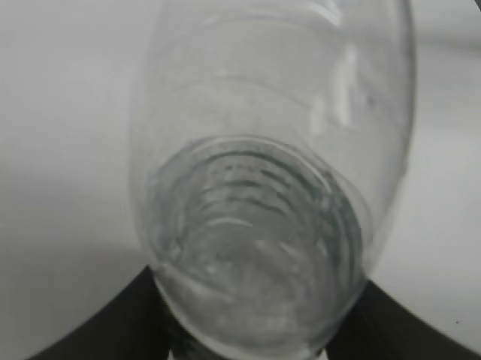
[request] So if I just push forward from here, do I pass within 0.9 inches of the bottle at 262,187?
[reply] Yes
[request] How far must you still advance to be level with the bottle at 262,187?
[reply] 87 millimeters
